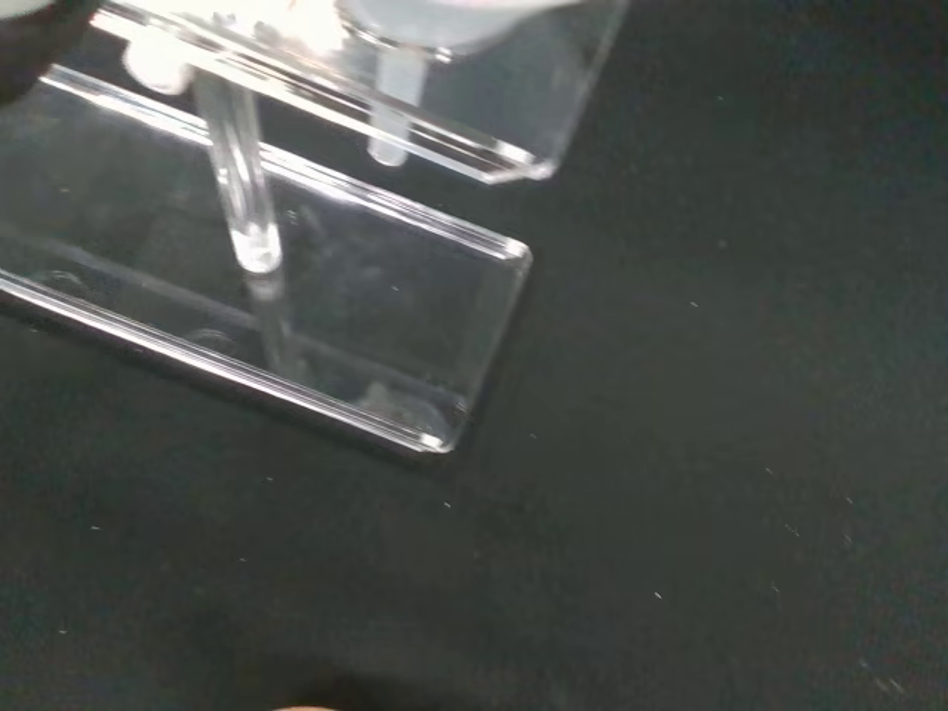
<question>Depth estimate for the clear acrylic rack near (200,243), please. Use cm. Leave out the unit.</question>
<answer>36</answer>
